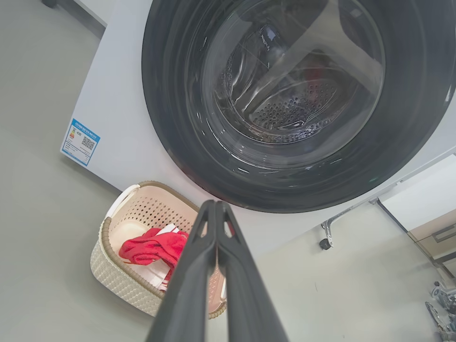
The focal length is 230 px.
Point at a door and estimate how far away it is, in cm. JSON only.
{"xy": [174, 119], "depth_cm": 40.4}
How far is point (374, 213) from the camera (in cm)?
253.5
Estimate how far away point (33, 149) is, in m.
0.517
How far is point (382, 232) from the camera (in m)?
2.223
